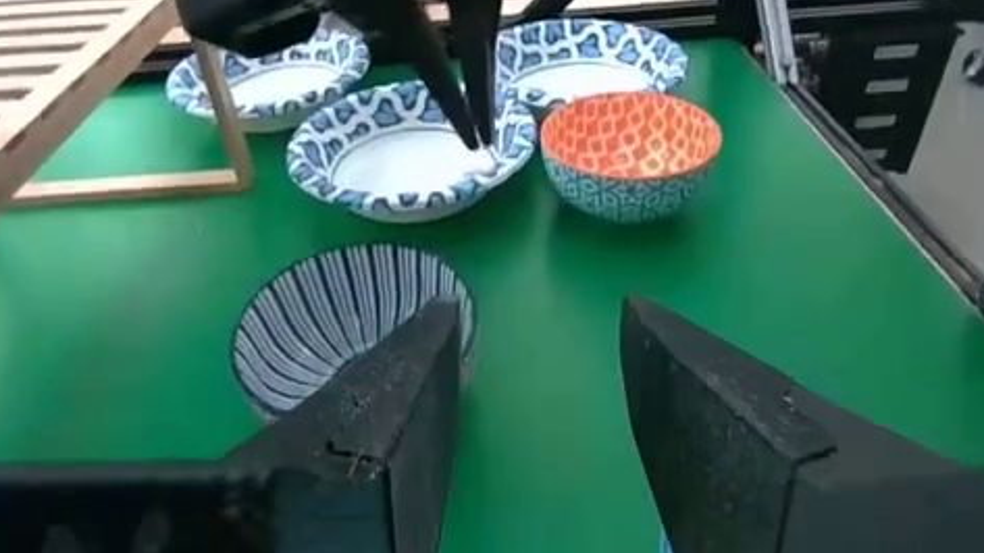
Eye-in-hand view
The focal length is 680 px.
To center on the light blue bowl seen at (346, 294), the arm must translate left.
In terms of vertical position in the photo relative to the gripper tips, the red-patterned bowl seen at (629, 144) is further up.
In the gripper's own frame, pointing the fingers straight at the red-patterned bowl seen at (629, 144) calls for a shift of 102 millimeters to the right and 75 millimeters down.
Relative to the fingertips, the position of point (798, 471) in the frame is lower.
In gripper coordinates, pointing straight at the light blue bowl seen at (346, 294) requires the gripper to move down.
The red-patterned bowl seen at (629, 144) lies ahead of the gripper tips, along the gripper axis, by 404 millimeters.
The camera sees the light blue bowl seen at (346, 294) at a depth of 375 millimeters.
